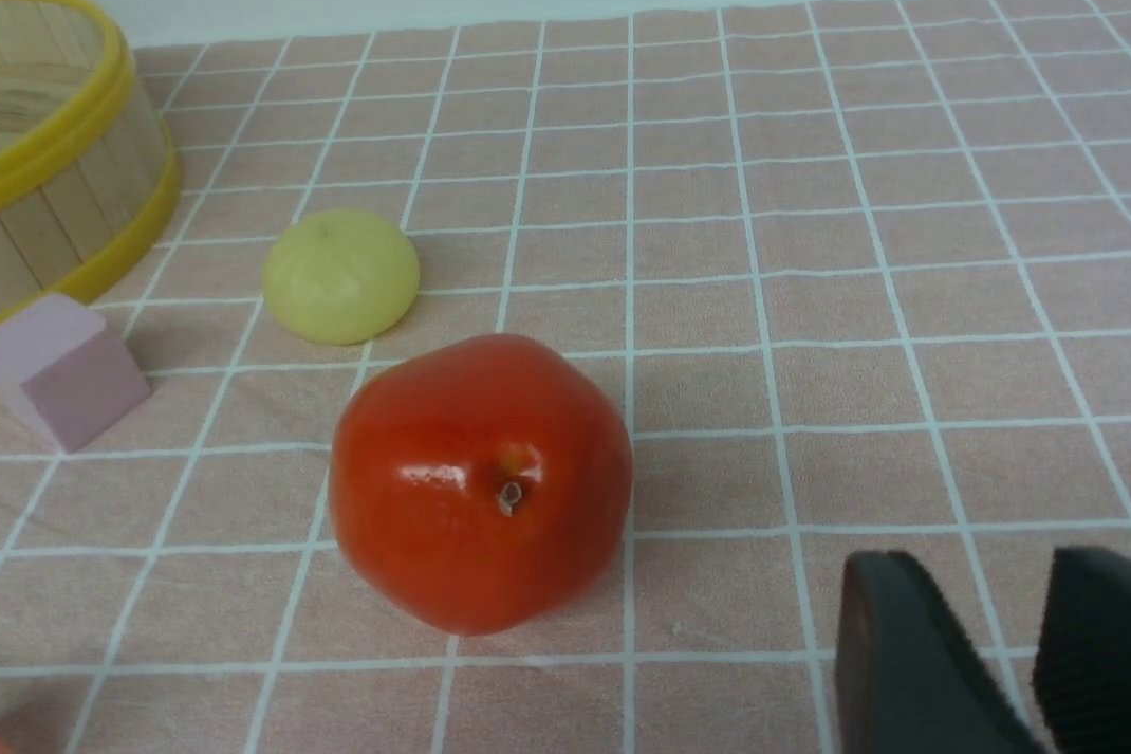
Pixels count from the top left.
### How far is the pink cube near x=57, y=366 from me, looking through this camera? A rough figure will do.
about 31 cm

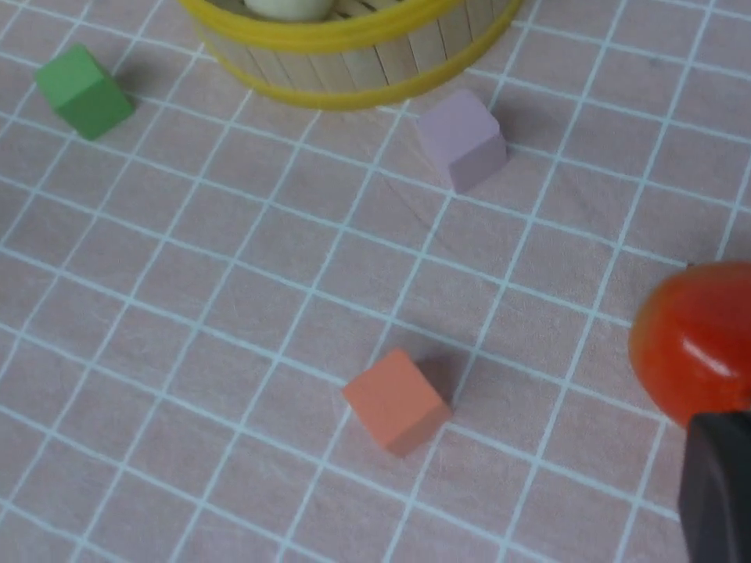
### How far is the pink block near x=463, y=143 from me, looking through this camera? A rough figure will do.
about 37 cm

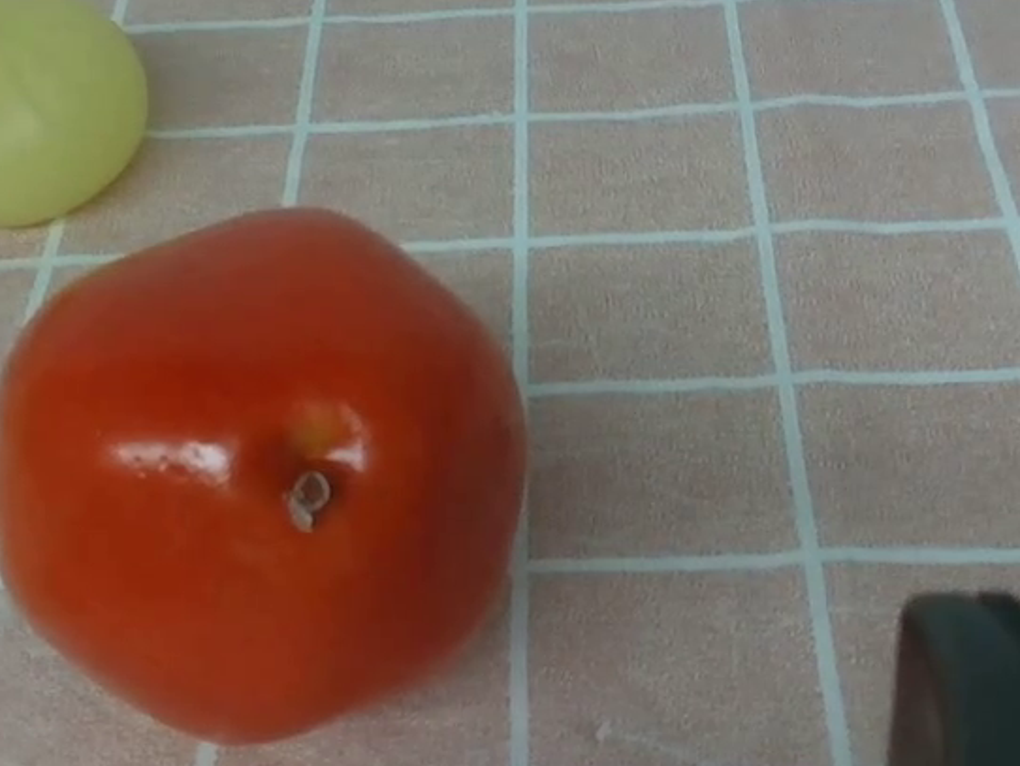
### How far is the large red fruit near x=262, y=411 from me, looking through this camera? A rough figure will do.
about 22 cm

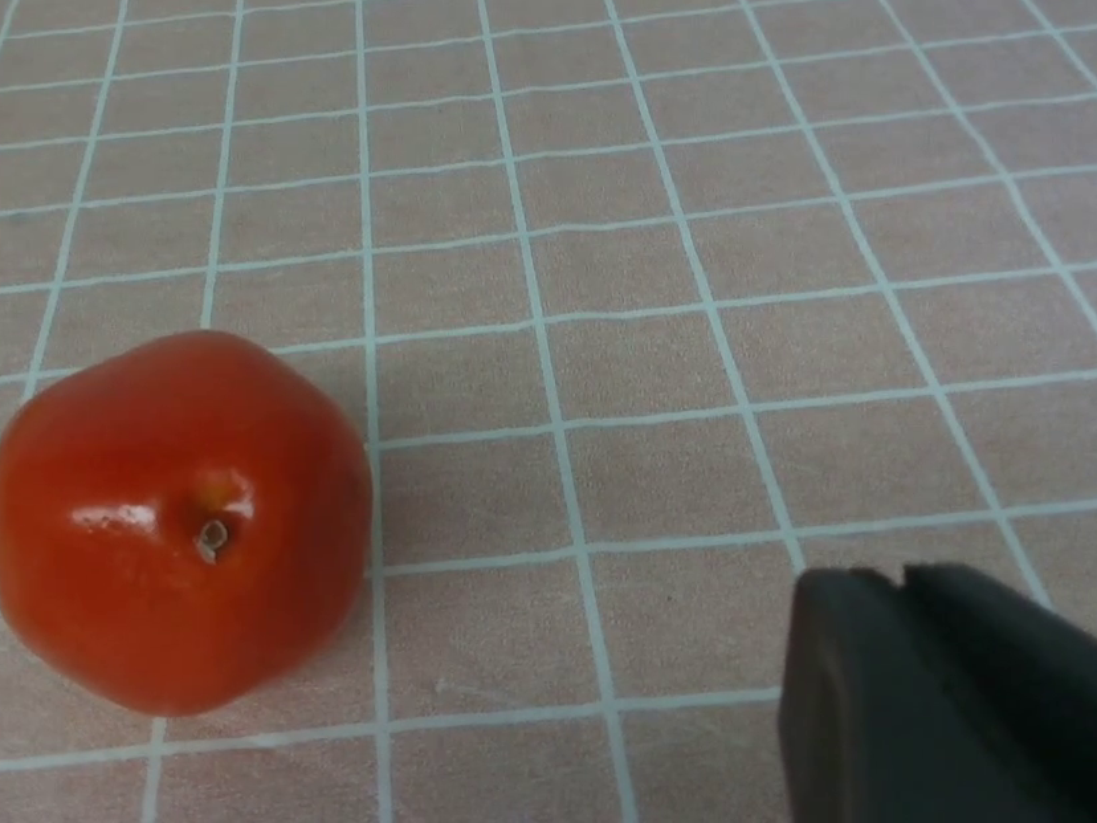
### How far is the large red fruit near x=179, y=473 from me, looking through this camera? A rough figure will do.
about 22 cm

